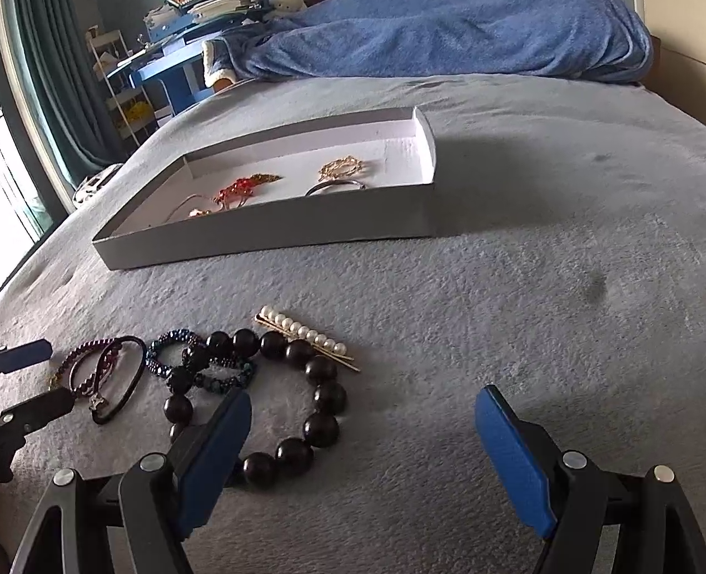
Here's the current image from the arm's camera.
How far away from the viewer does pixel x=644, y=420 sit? The camera is 3.7 inches from pixel x=644, y=420.
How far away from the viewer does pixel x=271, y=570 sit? The camera is 3.4 inches from pixel x=271, y=570.
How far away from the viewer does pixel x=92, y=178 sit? The camera is 56.0 inches from pixel x=92, y=178.
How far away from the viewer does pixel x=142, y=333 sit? The camera is 7.6 inches from pixel x=142, y=333.
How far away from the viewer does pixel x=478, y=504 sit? The camera is 3.7 inches from pixel x=478, y=504.
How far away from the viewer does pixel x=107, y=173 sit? The camera is 54.7 inches from pixel x=107, y=173.
